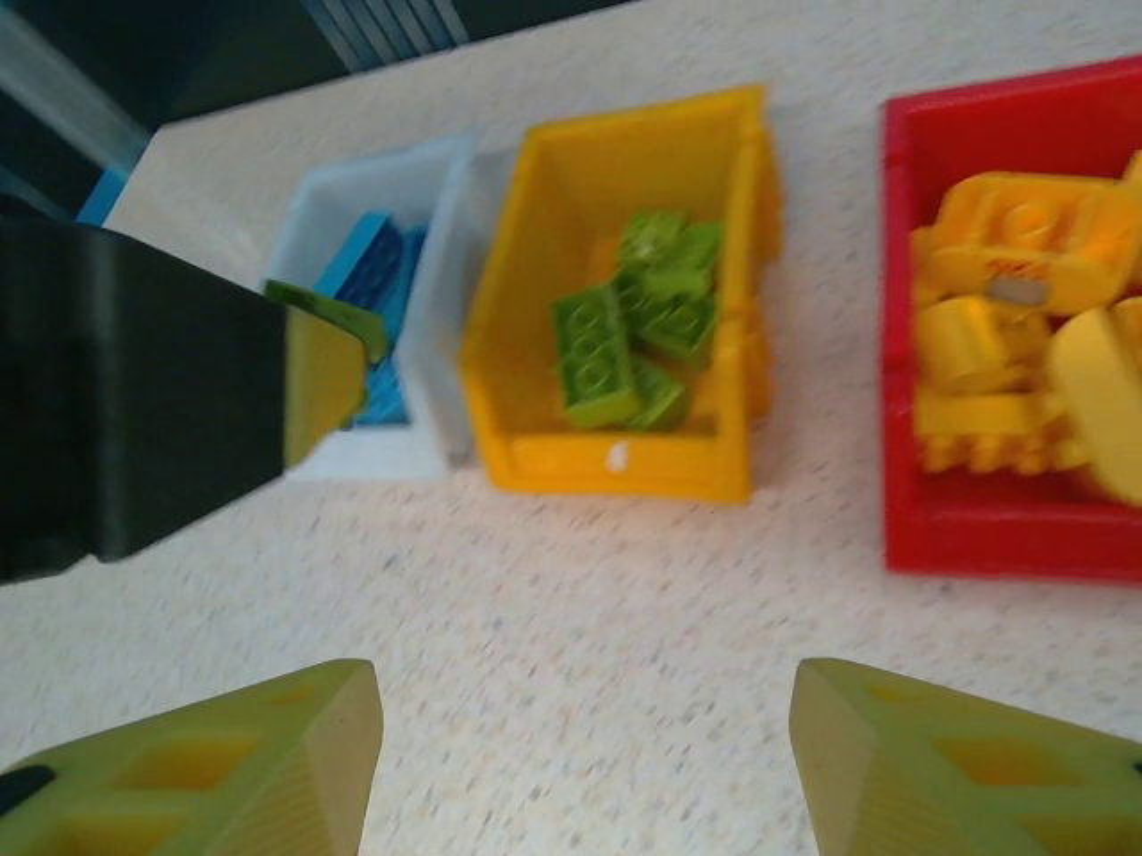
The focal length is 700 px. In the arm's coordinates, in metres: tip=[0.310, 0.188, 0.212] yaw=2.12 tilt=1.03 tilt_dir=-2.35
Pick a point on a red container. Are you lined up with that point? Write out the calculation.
Red container: pixel (1000, 534)
Going straight down, the gripper lands at: (782, 784)
Offset right in the picture ≈ 0.085 m
Offset up in the picture ≈ 0.069 m
Picture right, in the arm's axes = (cos(yaw), sin(yaw)) = (cos(2.12), sin(2.12)) = (-0.522, 0.853)
Picture up, in the arm's axes = (-sin(yaw), cos(yaw)) = (-0.853, -0.522)
Move = offset right × picture right + offset up × picture up = 0.085 × (-0.522, 0.853) + 0.069 × (-0.853, -0.522) = (-0.103, 0.036) m
Goal = tip + move = (0.310, 0.188) + (-0.103, 0.036) = (0.207, 0.224) m
Distance to move = √((-0.103)² + 0.036²) = 0.109 m
Lined up (within 0.02 m)? 0.109 ≥ 0.02, so no
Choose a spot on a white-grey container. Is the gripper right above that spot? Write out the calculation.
White-grey container: pixel (366, 455)
Going straight down, the gripper lands at: (782, 784)
Offset right in the picture ≈ -0.177 m
Offset up in the picture ≈ 0.150 m
Picture right, in the arm's axes = (cos(yaw), sin(yaw)) = (cos(2.12), sin(2.12)) = (-0.522, 0.853)
Picture up, in the arm's axes = (-sin(yaw), cos(yaw)) = (-0.853, -0.522)
Move = offset right × picture right + offset up × picture up = -0.177 × (-0.522, 0.853) + 0.150 × (-0.853, -0.522) = (-0.036, -0.229) m
Goal = tip + move = (0.310, 0.188) + (-0.036, -0.229) = (0.274, -0.041) m
Distance to move = √((-0.036)² + (-0.229)²) = 0.232 m
Lined up (within 0.02 m)? 0.232 ≥ 0.02, so no
